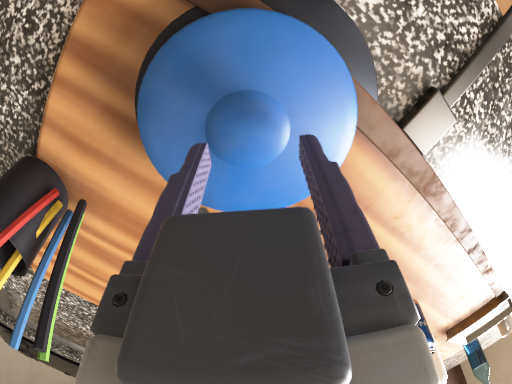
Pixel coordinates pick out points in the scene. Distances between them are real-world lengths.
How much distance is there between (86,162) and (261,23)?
0.212 metres

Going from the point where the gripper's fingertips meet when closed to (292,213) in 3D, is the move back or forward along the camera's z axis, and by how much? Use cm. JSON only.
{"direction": "back", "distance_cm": 11.7}

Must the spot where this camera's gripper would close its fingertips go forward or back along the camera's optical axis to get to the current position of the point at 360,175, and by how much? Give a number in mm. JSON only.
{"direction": "forward", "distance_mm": 86}

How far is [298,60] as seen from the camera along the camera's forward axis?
15.6 cm

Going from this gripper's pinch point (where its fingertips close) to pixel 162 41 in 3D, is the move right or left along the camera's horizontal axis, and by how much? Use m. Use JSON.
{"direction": "left", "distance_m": 0.071}

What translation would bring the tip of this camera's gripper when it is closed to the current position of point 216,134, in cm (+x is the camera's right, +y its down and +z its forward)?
(-2.6, -1.3, 1.1)

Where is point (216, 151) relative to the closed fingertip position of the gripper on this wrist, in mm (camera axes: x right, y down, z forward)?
(-27, -3, 21)

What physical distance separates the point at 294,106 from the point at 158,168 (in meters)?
0.118

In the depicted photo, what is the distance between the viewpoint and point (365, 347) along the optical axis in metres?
0.044

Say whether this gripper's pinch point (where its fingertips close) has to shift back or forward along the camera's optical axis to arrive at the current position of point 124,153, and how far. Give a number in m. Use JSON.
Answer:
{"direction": "forward", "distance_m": 0.062}

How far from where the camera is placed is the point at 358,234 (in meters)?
0.085

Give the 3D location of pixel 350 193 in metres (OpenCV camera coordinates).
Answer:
(0.039, 0.001, 0.105)

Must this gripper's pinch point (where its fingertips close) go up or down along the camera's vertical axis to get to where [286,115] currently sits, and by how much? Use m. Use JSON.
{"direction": "up", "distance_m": 0.026}

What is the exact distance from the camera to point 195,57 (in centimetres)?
15.3

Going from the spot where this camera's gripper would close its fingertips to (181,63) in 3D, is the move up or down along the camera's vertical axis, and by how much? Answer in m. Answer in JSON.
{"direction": "up", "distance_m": 0.058}

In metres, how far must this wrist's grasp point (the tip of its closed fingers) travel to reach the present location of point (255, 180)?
0.045

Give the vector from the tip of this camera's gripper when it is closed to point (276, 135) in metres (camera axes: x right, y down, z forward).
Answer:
(0.015, -0.012, 0.013)

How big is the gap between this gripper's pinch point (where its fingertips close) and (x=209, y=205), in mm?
84

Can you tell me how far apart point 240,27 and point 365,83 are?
0.387 feet

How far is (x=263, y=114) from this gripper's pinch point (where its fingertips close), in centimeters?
2.6
